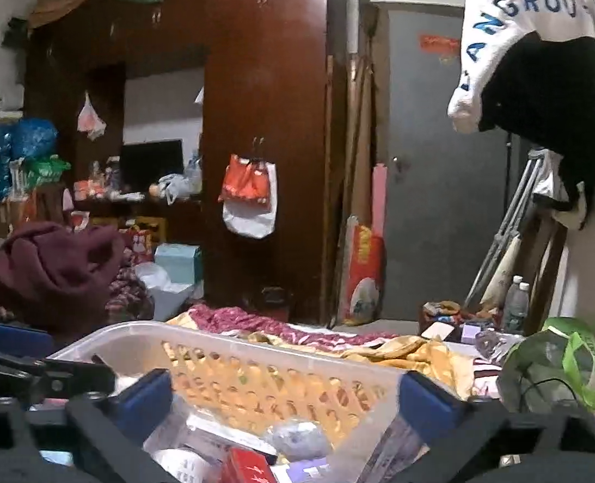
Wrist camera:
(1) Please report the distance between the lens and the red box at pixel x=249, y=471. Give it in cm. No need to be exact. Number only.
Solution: 21
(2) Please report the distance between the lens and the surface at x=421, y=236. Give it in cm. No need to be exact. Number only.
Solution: 245
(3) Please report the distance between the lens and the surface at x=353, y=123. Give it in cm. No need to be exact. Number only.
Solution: 248
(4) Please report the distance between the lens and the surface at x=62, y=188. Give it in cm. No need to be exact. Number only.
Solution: 275
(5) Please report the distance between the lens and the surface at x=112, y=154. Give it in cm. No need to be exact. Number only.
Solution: 309
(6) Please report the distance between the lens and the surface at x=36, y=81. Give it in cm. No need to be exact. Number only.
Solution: 281
